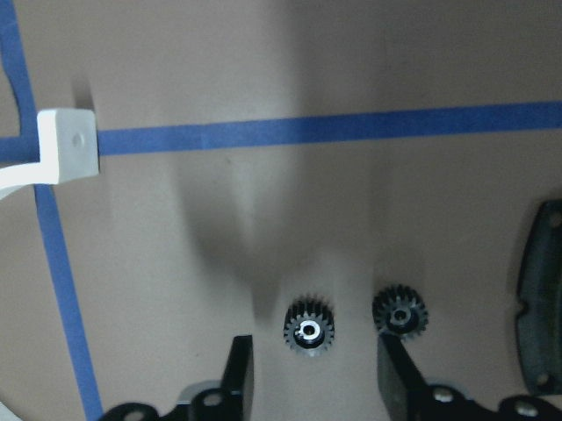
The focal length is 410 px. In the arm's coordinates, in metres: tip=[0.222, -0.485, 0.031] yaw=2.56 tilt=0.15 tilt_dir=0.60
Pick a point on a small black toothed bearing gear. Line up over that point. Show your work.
Small black toothed bearing gear: pixel (309, 319)
Spot straight below the gripper: (313, 325)
Error right in the picture ≈ -0.002 m
Error up in the picture ≈ 0.003 m
Picture right, in the arm's axes = (cos(yaw), sin(yaw)) = (cos(2.56), sin(2.56)) = (-0.836, 0.549)
Picture up, in the arm's axes = (-sin(yaw), cos(yaw)) = (-0.549, -0.836)
Move = error right × picture right + error up × picture up = -0.002 × (-0.836, 0.549) + 0.003 × (-0.549, -0.836) = (0.000, -0.004) m
Goal = tip + move = (0.222, -0.485) + (0.000, -0.004) = (0.222, -0.489) m
Distance to move = √(0.000² + (-0.004)²) = 0.004 m
Lined up before the move (within 0.02 m)? 0.004 < 0.02, so yes
